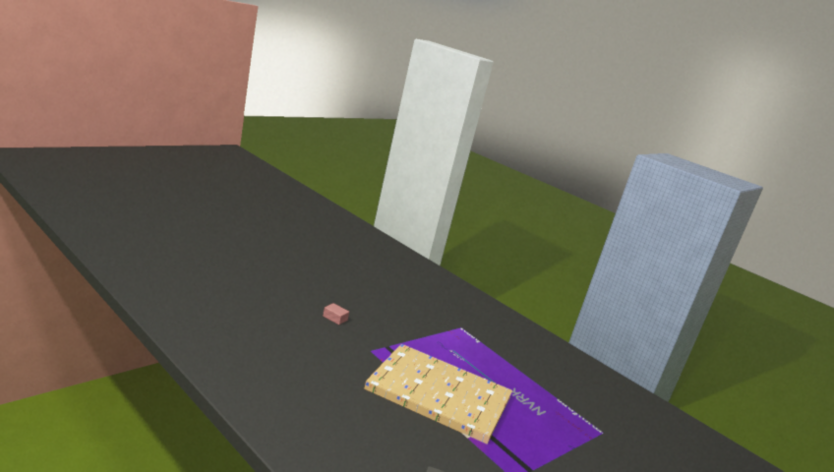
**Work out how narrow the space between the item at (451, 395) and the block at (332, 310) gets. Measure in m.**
0.127

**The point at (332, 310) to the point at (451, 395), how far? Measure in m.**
0.296

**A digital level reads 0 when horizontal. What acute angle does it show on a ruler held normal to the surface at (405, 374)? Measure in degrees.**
90

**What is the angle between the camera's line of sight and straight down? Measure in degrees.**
69

